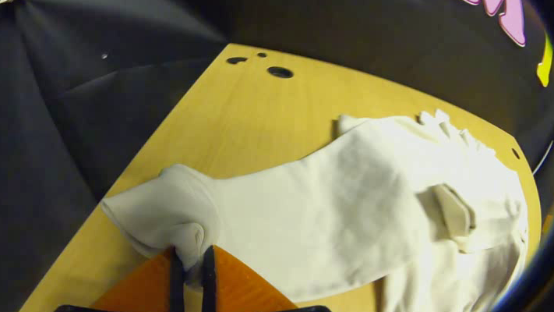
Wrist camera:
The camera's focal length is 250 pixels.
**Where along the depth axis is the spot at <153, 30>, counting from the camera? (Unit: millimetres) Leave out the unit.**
423

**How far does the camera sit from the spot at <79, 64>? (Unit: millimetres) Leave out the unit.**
366

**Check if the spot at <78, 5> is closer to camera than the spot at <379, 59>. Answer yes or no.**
yes

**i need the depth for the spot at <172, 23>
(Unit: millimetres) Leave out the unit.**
434

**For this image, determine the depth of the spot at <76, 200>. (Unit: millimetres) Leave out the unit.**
446

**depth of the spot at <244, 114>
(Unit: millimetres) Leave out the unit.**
348

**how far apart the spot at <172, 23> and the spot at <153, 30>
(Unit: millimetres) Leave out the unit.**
47

